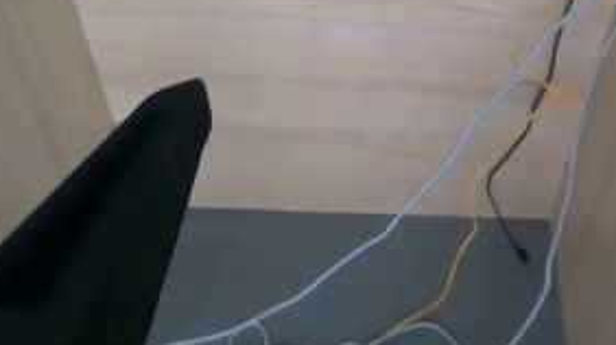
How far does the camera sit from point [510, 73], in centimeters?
106.1 centimeters from the camera.

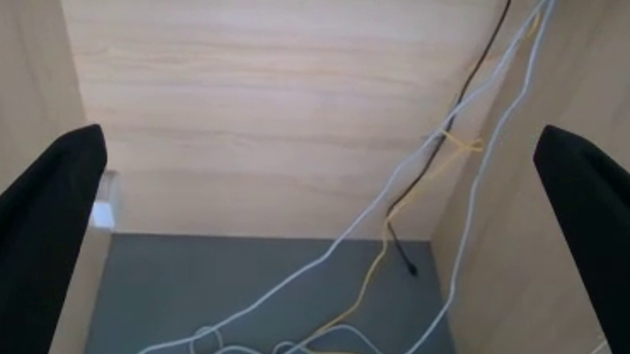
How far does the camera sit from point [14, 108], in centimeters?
69.7 centimeters from the camera.

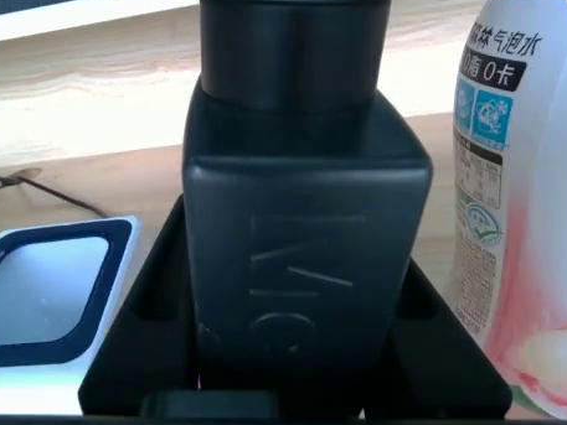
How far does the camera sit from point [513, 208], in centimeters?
11.8 centimeters from the camera.

